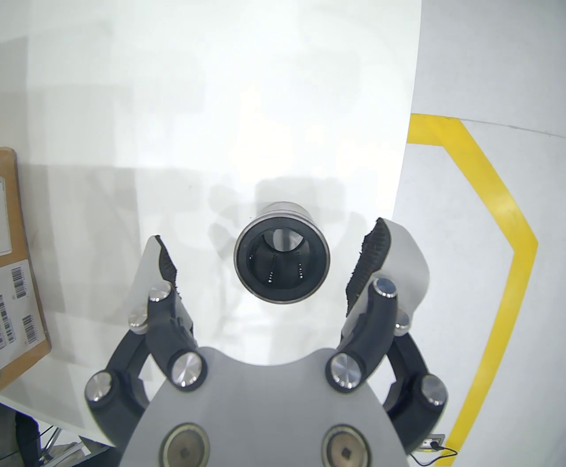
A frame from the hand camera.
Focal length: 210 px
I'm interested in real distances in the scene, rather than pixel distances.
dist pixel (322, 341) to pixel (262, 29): 259mm
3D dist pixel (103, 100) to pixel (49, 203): 117mm
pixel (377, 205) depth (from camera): 159mm
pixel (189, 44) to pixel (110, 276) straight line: 218mm
